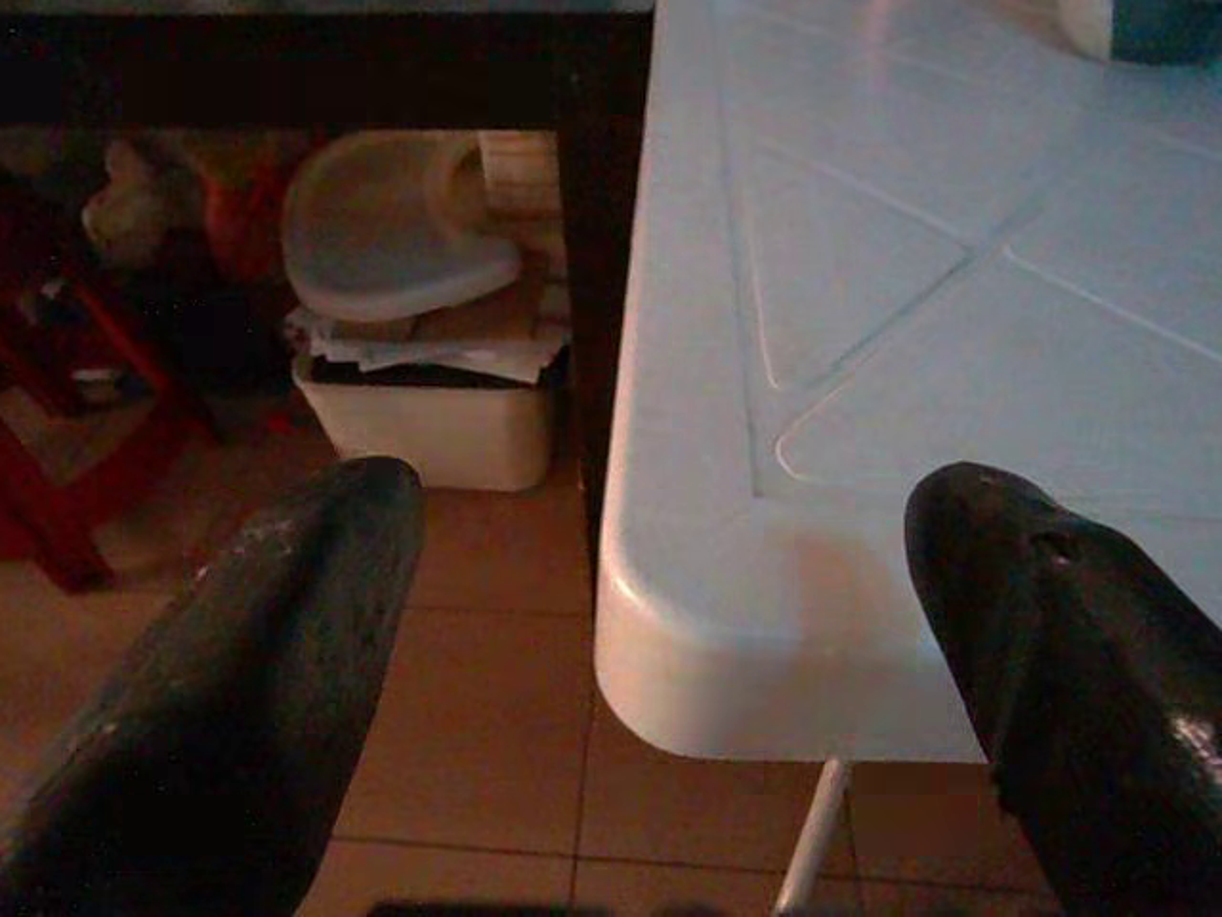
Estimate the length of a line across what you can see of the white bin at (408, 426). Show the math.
Real size ≈ 27.9 cm
Edges: (315, 414), (550, 445)
Size in the image = √((550 − 315)² + (445 − 414)²) = 237 px
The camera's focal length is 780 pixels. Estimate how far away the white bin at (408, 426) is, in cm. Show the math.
Depth = focal length × real size / size in the image = 780 × 27.9 / 237 = 91.8 cm
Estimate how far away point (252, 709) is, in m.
0.060
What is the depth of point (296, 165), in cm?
95.4
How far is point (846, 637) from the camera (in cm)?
12.9
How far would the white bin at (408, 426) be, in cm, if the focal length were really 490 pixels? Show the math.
Depth = focal length × real size / size in the image = 490 × 27.9 / 237 = 57.7 cm
